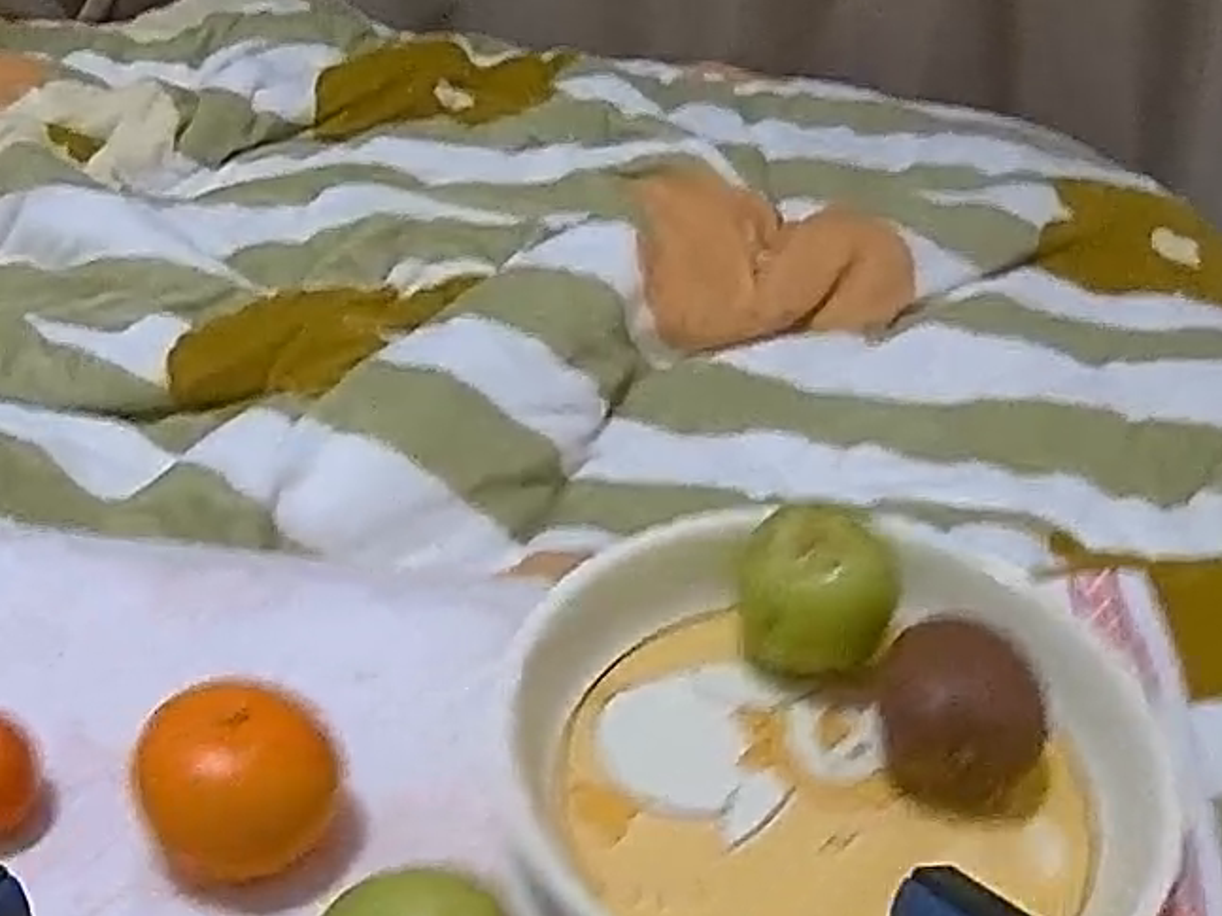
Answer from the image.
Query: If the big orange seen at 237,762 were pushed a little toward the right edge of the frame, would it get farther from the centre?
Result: no
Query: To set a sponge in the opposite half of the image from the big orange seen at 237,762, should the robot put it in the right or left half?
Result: right
